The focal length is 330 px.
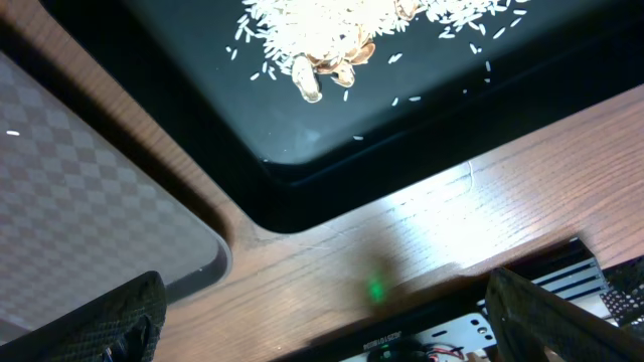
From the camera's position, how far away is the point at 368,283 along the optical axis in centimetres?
31.1

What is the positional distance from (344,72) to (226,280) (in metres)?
0.223

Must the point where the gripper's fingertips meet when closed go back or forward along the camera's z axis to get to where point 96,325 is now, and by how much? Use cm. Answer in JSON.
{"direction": "back", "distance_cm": 2.5}

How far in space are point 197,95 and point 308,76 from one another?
0.067 metres

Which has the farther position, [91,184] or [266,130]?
[91,184]

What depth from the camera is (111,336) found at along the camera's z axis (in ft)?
0.246

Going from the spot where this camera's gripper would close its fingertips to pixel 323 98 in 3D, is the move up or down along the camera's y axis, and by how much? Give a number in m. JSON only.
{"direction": "up", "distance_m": 0.084}

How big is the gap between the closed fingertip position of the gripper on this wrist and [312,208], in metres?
0.122

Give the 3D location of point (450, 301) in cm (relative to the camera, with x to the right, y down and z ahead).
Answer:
(12.9, 12.0, 32.0)

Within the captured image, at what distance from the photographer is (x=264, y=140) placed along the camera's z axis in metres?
0.216

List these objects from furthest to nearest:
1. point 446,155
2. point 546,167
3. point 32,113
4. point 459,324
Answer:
point 459,324, point 546,167, point 32,113, point 446,155

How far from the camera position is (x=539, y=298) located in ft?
0.229

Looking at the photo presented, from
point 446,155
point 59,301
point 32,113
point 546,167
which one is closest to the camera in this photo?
point 446,155

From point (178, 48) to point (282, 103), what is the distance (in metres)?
0.064

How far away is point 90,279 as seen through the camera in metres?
0.304

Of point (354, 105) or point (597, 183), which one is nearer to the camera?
point (354, 105)

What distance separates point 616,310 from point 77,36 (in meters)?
0.463

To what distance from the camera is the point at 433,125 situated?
8.04 inches

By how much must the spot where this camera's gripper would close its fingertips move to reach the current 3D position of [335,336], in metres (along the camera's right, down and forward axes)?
(0.019, 0.144, 0.277)

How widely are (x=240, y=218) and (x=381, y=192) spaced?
0.407 ft

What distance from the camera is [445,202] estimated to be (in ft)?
0.821

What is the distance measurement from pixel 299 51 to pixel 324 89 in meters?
0.027

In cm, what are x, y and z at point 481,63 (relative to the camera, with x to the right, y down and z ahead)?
(9.3, -6.6, 18.6)

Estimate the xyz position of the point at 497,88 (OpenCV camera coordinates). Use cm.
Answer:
(10.6, -5.4, 19.3)

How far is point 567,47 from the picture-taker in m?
0.180

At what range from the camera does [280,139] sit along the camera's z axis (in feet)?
0.706

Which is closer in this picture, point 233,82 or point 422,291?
point 233,82
